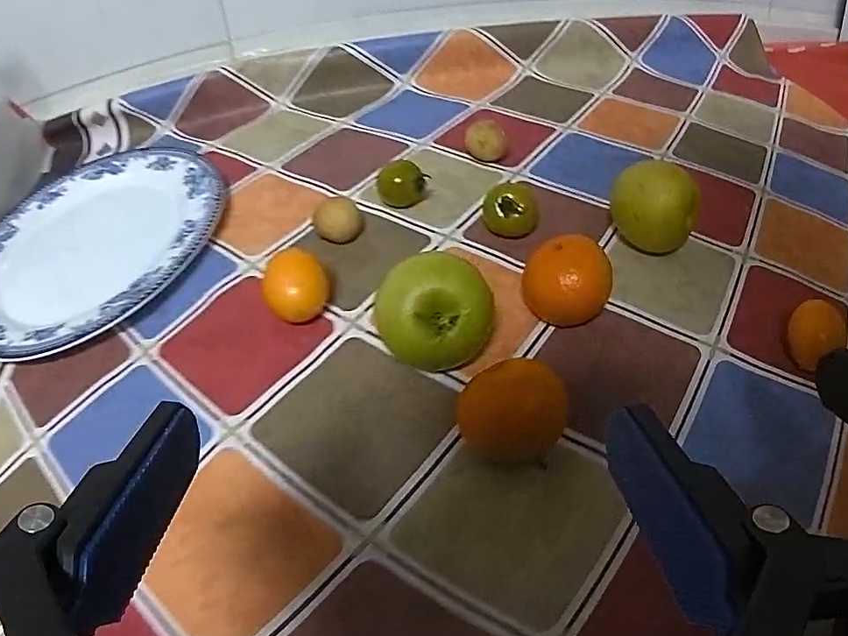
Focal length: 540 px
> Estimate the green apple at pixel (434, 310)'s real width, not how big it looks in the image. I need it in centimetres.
4.8 cm
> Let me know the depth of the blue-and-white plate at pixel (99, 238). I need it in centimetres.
32.7 cm
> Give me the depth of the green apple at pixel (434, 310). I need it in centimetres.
20.6 cm
